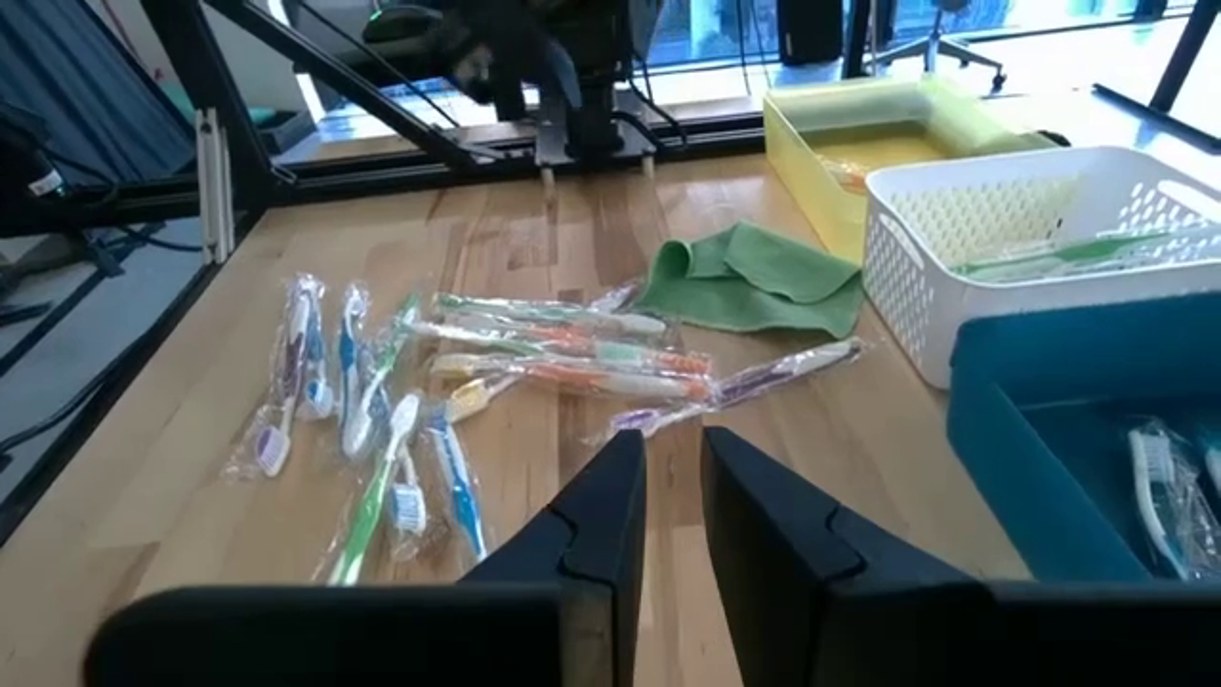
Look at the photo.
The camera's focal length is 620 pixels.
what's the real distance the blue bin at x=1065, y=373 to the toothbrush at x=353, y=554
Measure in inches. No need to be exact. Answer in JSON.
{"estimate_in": 16}
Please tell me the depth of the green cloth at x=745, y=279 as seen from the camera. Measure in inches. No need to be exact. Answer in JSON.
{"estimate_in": 19}
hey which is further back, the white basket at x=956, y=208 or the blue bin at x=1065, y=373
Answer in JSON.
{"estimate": "white basket"}
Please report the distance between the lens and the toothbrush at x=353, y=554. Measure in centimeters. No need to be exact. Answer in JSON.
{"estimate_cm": 31}
